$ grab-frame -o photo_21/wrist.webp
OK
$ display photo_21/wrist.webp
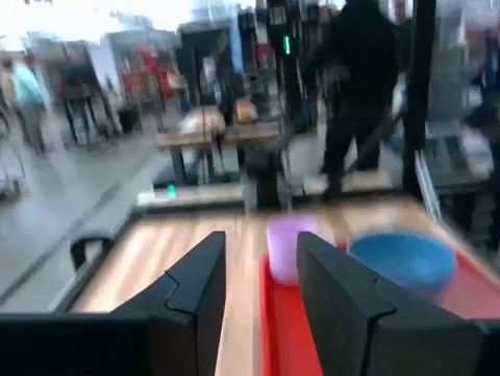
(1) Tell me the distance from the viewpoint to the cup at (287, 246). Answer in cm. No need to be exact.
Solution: 61
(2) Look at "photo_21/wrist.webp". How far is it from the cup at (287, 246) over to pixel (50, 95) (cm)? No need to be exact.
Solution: 576
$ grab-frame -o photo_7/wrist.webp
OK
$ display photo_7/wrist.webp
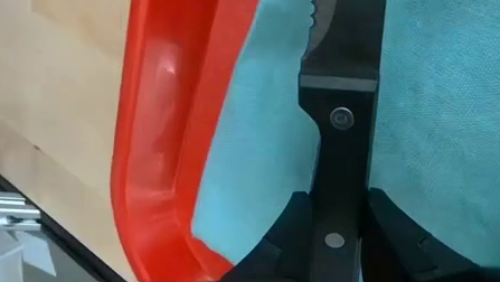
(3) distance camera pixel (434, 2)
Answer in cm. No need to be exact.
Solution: 9
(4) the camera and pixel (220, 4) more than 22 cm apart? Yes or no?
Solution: no
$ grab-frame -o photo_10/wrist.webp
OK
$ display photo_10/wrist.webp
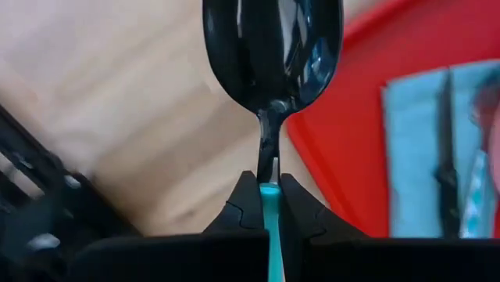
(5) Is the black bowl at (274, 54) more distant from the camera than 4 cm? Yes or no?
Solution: yes
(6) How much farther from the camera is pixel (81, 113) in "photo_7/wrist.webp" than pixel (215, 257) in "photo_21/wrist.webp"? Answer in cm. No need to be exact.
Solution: 12
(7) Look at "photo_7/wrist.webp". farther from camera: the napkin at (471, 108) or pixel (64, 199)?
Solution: pixel (64, 199)
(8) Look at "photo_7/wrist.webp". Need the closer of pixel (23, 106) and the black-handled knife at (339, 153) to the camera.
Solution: black-handled knife at (339, 153)
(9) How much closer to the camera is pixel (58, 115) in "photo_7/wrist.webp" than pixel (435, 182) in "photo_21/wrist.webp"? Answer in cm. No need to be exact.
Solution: 60
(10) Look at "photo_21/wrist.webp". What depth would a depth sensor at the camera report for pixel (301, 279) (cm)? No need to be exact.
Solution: 10
